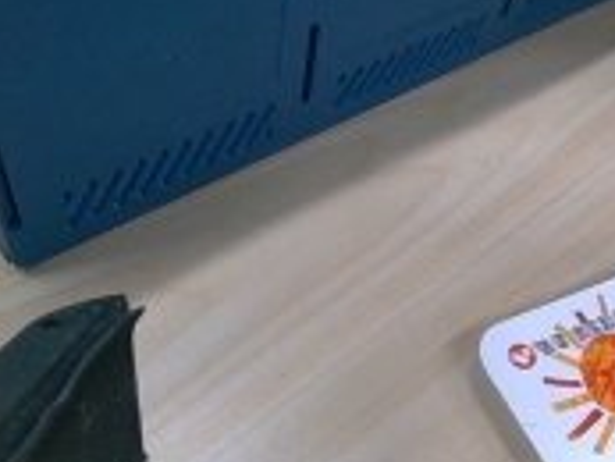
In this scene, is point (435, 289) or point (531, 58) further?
point (531, 58)

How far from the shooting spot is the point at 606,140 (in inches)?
9.68

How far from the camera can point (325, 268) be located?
0.201 meters

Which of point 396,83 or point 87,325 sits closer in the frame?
point 87,325

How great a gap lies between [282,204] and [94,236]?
5.0 centimetres

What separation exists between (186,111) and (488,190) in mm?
91

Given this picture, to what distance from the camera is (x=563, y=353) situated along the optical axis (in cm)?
17.9

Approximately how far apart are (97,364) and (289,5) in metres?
0.124

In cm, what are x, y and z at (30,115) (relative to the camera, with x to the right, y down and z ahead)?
(-5.5, -2.3, 16.0)

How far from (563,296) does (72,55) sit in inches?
5.30

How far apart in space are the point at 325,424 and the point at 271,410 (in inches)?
0.49

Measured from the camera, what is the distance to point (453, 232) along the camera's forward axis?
8.41 inches

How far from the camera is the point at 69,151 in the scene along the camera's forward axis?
173mm

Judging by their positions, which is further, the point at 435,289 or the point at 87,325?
the point at 435,289

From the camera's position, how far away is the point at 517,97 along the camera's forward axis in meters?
0.254

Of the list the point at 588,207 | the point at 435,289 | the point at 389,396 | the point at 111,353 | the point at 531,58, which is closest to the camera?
the point at 111,353

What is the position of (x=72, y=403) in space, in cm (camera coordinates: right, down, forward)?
(-2.3, 1.7, 7.8)

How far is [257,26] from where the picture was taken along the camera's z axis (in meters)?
0.185

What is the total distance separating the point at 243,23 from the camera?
0.181m

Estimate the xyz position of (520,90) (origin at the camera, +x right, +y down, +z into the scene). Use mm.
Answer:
(71, -46, 257)

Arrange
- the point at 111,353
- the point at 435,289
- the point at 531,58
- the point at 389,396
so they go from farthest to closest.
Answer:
the point at 531,58, the point at 435,289, the point at 389,396, the point at 111,353

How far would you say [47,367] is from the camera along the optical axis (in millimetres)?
78

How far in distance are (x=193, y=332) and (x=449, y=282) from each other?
68mm
